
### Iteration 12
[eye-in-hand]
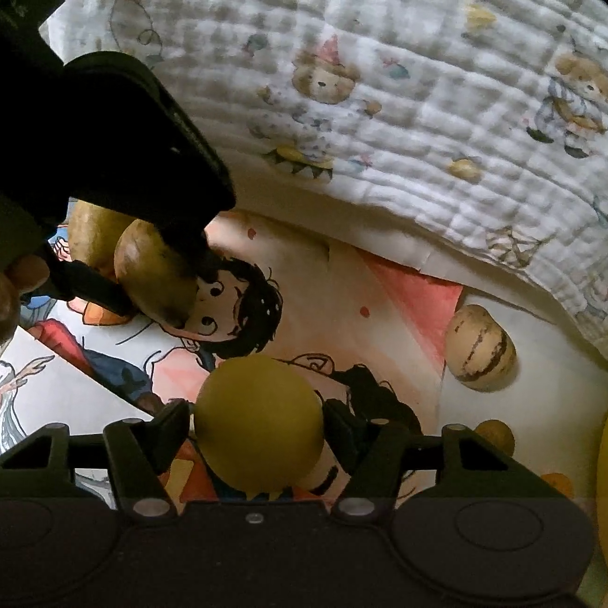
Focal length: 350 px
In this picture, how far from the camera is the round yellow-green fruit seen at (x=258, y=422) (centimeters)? 11.4

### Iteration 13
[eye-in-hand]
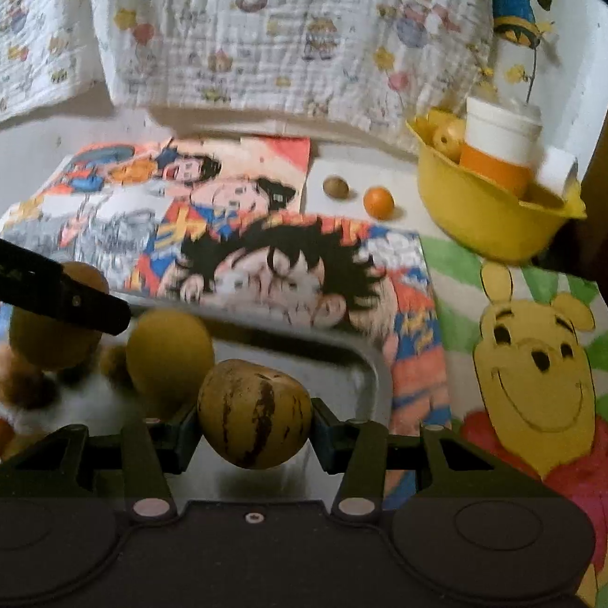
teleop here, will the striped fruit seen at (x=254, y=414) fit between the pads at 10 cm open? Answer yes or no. yes
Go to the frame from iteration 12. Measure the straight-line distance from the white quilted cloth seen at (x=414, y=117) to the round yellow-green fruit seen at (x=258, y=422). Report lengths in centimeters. 14.7
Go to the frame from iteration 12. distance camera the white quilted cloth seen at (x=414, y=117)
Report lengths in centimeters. 12.8
